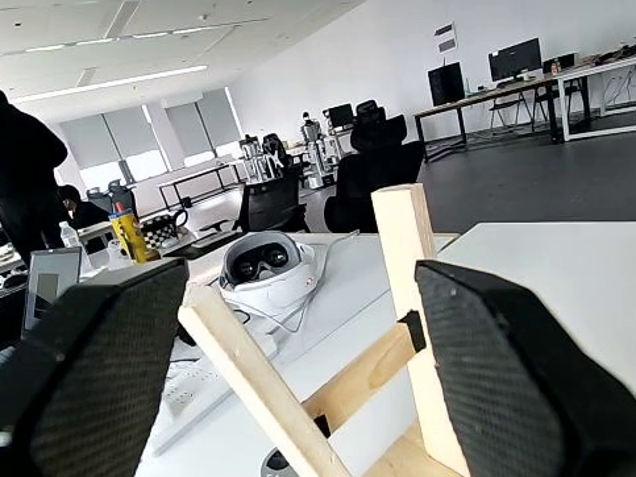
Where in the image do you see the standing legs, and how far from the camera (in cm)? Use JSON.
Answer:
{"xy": [274, 413], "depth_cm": 20.7}

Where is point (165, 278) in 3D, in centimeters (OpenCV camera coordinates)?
(-3.3, 0.9, 8.3)

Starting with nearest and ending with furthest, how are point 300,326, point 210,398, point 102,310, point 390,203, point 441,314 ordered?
point 102,310
point 441,314
point 390,203
point 210,398
point 300,326

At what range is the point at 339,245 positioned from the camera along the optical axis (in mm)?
972

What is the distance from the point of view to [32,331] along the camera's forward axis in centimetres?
6.1

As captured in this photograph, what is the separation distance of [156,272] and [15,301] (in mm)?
1173

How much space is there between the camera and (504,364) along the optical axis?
63mm

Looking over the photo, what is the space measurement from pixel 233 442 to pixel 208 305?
31.0 centimetres

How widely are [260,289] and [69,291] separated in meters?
0.616

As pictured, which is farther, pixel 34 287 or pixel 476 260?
pixel 34 287

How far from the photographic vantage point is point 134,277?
7.5 centimetres

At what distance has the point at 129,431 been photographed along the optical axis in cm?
7.0

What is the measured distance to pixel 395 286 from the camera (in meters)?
0.313

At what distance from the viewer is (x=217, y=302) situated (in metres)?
0.192

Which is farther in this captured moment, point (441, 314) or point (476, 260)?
point (476, 260)

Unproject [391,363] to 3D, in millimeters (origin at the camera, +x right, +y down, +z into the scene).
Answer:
(50, 86, 277)

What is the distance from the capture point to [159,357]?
0.081 metres

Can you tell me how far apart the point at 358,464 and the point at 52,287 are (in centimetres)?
83.3
